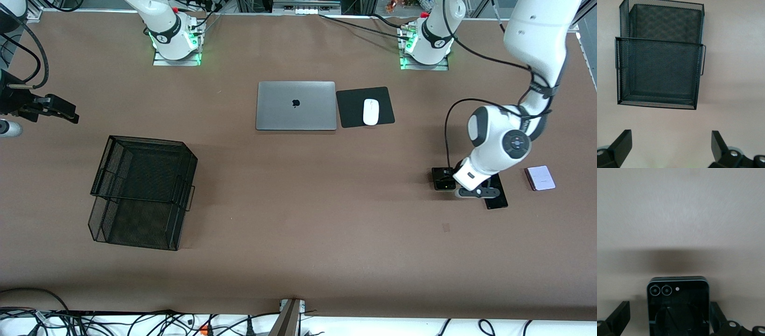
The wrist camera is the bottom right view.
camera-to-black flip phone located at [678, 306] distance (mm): 142
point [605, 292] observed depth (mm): 165
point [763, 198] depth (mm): 155
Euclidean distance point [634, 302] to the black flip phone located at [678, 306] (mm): 61
